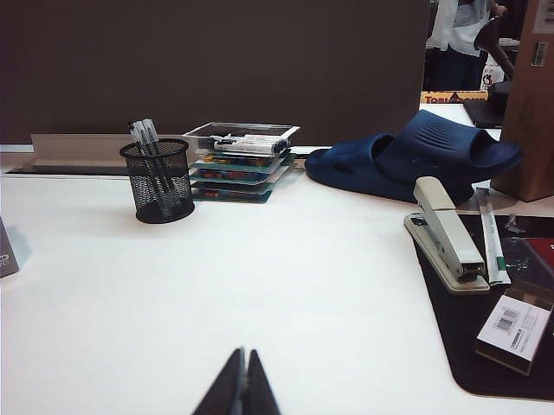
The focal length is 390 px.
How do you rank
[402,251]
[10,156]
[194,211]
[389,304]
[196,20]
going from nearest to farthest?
[389,304]
[402,251]
[194,211]
[196,20]
[10,156]

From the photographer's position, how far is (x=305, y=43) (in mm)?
694

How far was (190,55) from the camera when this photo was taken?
0.736 meters

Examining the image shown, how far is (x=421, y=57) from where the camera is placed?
2.216 ft

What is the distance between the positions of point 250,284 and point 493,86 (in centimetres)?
92.8

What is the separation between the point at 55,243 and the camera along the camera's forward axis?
510 mm

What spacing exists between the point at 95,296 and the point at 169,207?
176 mm

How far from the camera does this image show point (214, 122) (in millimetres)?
788

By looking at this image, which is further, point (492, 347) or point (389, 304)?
point (389, 304)

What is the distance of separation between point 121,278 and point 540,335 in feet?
1.297

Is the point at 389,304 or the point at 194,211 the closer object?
the point at 389,304

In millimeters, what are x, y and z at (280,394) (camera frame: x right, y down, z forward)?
(-1, 137, 287)

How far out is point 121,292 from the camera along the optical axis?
40.8 cm

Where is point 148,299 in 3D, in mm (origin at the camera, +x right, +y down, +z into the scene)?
(-134, 94, 395)

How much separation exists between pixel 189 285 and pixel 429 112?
0.413 metres

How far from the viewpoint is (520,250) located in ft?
1.434

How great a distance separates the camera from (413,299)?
0.379 metres
